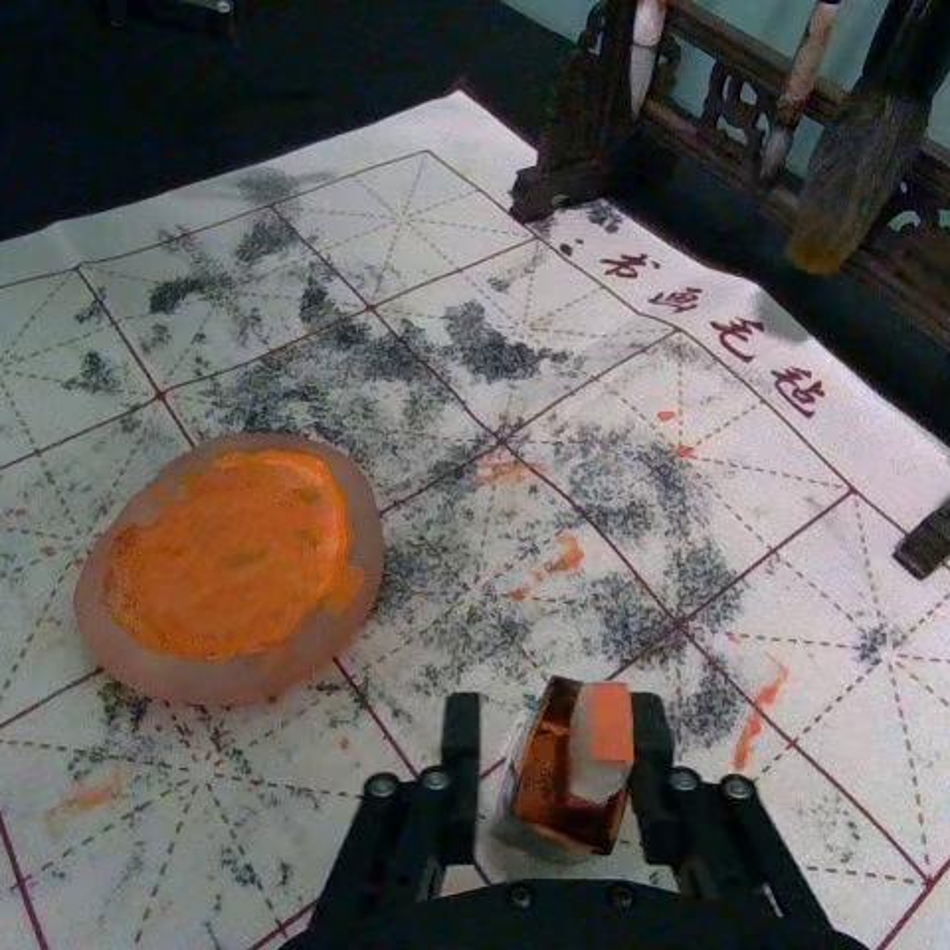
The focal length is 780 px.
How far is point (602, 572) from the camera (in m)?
0.270
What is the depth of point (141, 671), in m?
0.230
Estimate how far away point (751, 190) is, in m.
0.328
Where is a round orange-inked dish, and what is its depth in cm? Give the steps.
Location: (234, 574)
Edge pixels: (84, 570), (380, 570)
Size in the image = 380 - 84 = 296 px
True size ≈ 9.5 cm
Distance = focal length · true size / size in the image = 780 · 9.5 / 296 = 25.0 cm
